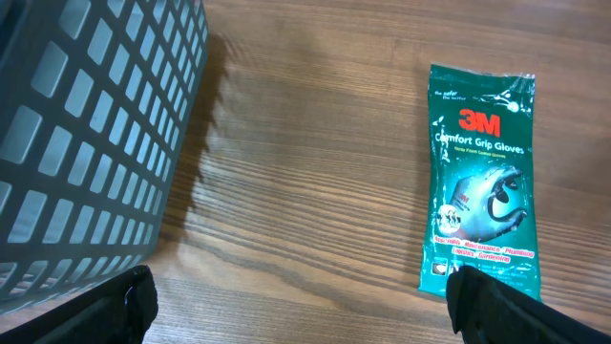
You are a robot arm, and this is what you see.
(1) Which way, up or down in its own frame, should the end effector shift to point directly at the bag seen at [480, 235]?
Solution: down
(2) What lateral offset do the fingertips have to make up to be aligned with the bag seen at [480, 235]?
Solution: 19.7 centimetres right
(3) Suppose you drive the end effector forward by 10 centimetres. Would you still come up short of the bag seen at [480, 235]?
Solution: yes
